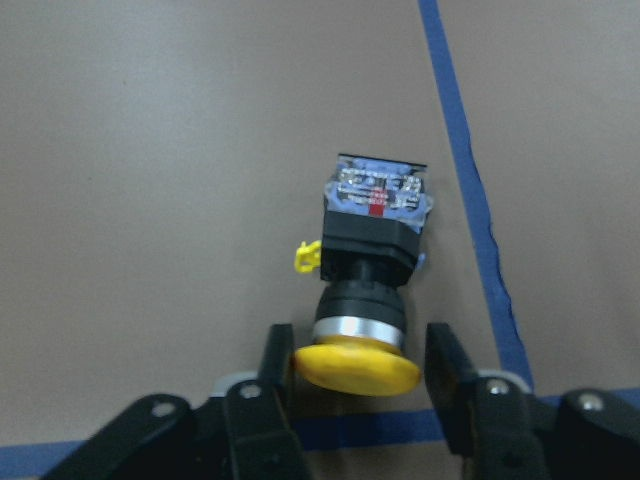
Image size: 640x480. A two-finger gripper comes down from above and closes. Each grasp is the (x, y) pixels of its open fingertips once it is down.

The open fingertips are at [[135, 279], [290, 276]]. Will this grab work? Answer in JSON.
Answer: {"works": false, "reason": "finger_hits_object"}

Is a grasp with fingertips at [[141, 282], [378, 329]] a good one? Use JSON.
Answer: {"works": false, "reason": "finger_hits_object"}

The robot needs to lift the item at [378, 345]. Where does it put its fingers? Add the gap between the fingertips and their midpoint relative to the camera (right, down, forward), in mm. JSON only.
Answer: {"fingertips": [[267, 269], [443, 289]], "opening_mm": 64, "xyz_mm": [10, 15, 168]}

